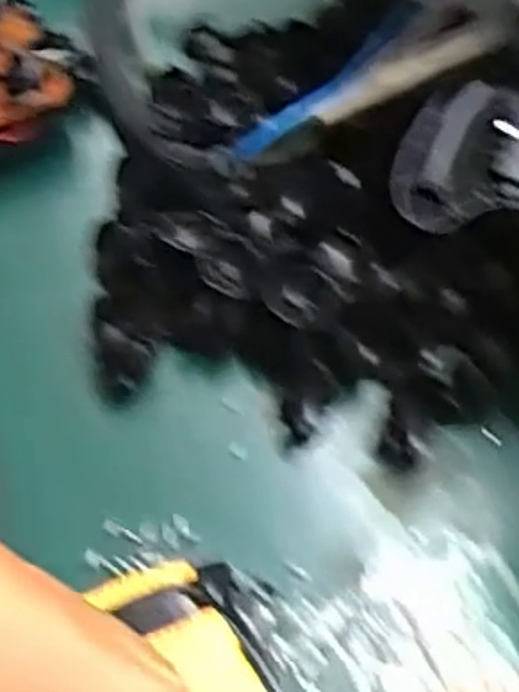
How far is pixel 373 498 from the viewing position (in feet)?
1.364

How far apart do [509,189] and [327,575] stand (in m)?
0.189

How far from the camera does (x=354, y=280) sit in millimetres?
447

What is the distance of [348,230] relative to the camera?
1.519 feet

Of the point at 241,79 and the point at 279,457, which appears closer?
the point at 279,457

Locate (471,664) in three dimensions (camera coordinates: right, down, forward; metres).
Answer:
(0.079, 0.118, 0.377)

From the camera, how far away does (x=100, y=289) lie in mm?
467

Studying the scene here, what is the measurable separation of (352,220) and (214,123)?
9.8 cm

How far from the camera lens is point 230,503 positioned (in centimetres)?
40.9

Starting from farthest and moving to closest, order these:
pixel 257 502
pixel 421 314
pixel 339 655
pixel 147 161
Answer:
pixel 147 161 > pixel 421 314 > pixel 257 502 > pixel 339 655

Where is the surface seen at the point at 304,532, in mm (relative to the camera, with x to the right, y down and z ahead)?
(18, 74, 402)

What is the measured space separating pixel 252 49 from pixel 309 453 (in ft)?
0.845

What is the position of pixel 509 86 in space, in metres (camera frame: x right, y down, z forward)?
(0.114, -0.119, 0.475)

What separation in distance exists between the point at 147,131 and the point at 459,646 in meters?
0.295

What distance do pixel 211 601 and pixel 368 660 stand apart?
0.062 meters

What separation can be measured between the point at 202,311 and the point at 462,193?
0.415 ft

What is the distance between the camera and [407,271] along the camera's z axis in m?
0.468

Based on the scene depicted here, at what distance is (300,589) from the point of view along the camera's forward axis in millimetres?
389

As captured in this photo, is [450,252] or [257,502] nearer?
[257,502]

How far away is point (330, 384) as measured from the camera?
0.442 meters

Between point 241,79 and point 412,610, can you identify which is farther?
point 241,79

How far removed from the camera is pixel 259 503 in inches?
16.17

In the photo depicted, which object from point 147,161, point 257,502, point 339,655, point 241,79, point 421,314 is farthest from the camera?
point 241,79
